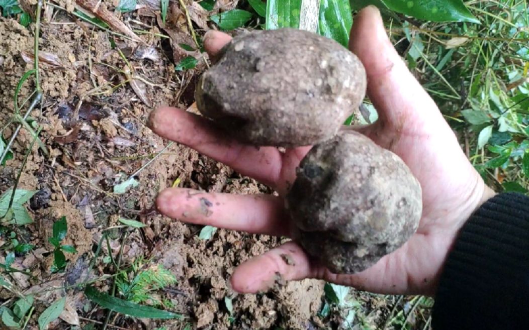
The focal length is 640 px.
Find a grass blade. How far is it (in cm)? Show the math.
Position in the image: (127, 306)
Endpoints: (84, 294), (181, 318)
Size in pixels = √((181 − 84)² + (318 − 294)²) = 100 px
Real size ≈ 8.0 cm
Distance from the camera = focal length × real size / size in pixels = 640 × 8.0 / 100 = 51.2 cm
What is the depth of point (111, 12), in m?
0.60
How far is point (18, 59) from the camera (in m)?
0.55
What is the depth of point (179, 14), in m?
0.63
